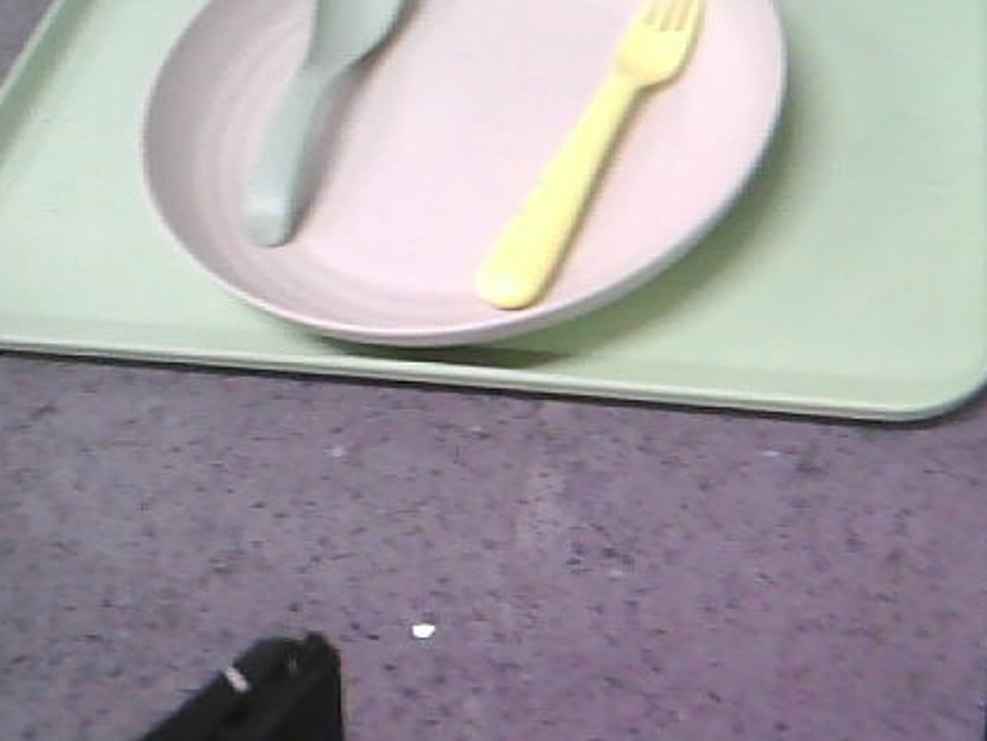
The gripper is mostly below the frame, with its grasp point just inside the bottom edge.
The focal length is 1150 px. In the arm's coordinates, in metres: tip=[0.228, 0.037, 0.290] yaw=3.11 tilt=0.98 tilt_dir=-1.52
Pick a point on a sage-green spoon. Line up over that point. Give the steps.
Sage-green spoon: at (313, 76)
Spot straight below the gripper: below the picture
Gap right in the picture ≈ -0.149 m
Gap up in the picture ≈ 0.320 m
Picture right, in the arm's axes = (cos(yaw), sin(yaw)) = (cos(3.11), sin(3.11)) = (-1.000, 0.032)
Picture up, in the arm's axes = (-sin(yaw), cos(yaw)) = (-0.032, -1.000)
Move = gap right * picture right + gap up * picture up = -0.149 * (-1.000, 0.032) + 0.320 * (-0.032, -1.000) = (0.139, -0.325) m
Target = tip + move = (0.228, 0.037) + (0.139, -0.325) = (0.367, -0.288) m
Distance to move = sqrt(0.139^2 + (-0.325)^2) = 0.353 m
Lined up to begin with (within 0.02 m)? 0.353 >= 0.02, so no
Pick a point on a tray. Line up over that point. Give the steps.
Tray: at (877, 212)
Spot straight below the gripper: below the picture
Gap right in the picture ≈ 0.055 m
Gap up in the picture ≈ 0.230 m
Picture right, in the arm's axes = (cos(yaw), sin(yaw)) = (cos(3.11), sin(3.11)) = (-1.000, 0.032)
Picture up, in the arm's axes = (-sin(yaw), cos(yaw)) = (-0.032, -1.000)
Move = gap right * picture right + gap up * picture up = 0.055 * (-1.000, 0.032) + 0.230 * (-0.032, -1.000) = (-0.062, -0.228) m
Target = tip + move = (0.228, 0.037) + (-0.062, -0.228) = (0.166, -0.191) m
Distance to move = sqrt((-0.062)^2 + (-0.228)^2) = 0.236 m
Lined up to begin with (within 0.02 m)? 0.236 >= 0.02, so no
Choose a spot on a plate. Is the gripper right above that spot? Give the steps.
Plate: at (466, 95)
Spot straight below the gripper: below the picture
Gap right in the picture ≈ -0.089 m
Gap up in the picture ≈ 0.306 m
Picture right, in the arm's axes = (cos(yaw), sin(yaw)) = (cos(3.11), sin(3.11)) = (-1.000, 0.032)
Picture up, in the arm's axes = (-sin(yaw), cos(yaw)) = (-0.032, -1.000)
Move = gap right * picture right + gap up * picture up = -0.089 * (-1.000, 0.032) + 0.306 * (-0.032, -1.000) = (0.079, -0.309) m
Target = tip + move = (0.228, 0.037) + (0.079, -0.309) = (0.307, -0.272) m
Distance to move = sqrt(0.079^2 + (-0.309)^2) = 0.319 m
Lined up (within 0.02 m)? 0.319 >= 0.02, so no
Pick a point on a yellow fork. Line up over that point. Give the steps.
Yellow fork: at (591, 142)
Spot straight below the gripper: below the picture
Gap right in the picture ≈ -0.039 m
Gap up in the picture ≈ 0.268 m
Picture right, in the arm's axes = (cos(yaw), sin(yaw)) = (cos(3.11), sin(3.11)) = (-1.000, 0.032)
Picture up, in the arm's axes = (-sin(yaw), cos(yaw)) = (-0.032, -1.000)
Move = gap right * picture right + gap up * picture up = -0.039 * (-1.000, 0.032) + 0.268 * (-0.032, -1.000) = (0.030, -0.269) m
Target = tip + move = (0.228, 0.037) + (0.030, -0.269) = (0.258, -0.232) m
Distance to move = sqrt(0.030^2 + (-0.269)^2) = 0.271 m
Lined up to begin with (within 0.02 m)? 0.271 >= 0.02, so no
